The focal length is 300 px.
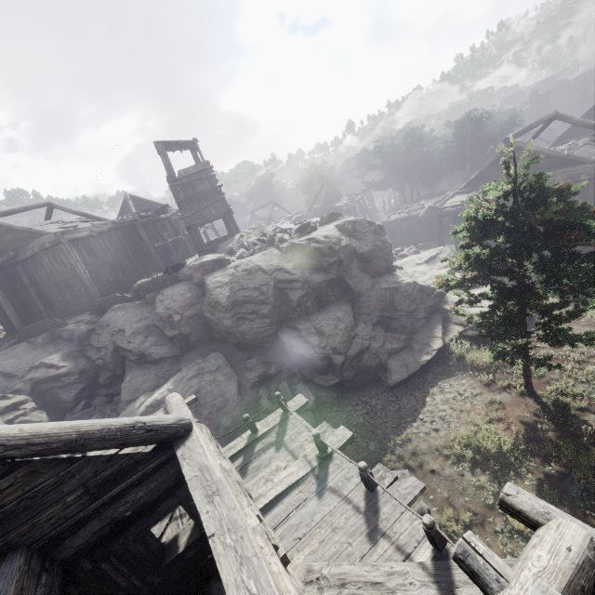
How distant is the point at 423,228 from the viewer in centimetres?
3044

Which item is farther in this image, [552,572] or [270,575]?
[270,575]

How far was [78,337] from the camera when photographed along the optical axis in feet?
62.1

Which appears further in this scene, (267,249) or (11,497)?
(267,249)

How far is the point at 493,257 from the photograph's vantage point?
840 centimetres

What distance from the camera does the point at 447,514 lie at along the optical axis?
25.5 ft

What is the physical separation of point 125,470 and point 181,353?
12339 millimetres

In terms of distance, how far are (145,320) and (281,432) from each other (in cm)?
1255

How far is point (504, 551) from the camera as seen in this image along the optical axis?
22.2 ft

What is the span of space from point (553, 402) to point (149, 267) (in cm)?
2883

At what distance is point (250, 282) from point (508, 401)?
38.2 feet

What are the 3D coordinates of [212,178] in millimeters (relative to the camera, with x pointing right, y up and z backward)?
(-6496, 9123, -22719)

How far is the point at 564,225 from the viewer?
8539mm

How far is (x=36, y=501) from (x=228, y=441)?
8.81 m

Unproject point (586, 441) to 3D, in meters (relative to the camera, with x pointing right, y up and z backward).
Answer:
(8.22, -4.09, -8.48)

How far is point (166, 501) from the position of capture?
5.07m

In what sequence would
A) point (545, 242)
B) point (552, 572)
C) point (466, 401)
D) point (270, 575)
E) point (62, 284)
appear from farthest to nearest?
point (62, 284) → point (466, 401) → point (545, 242) → point (270, 575) → point (552, 572)

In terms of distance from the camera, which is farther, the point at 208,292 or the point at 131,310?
the point at 131,310

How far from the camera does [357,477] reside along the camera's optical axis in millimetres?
6617

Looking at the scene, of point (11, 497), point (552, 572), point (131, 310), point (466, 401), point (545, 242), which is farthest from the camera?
point (131, 310)

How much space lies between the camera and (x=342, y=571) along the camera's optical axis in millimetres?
4980

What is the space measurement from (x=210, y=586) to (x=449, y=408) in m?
9.01

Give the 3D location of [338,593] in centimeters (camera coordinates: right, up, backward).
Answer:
(66, -472, -474)
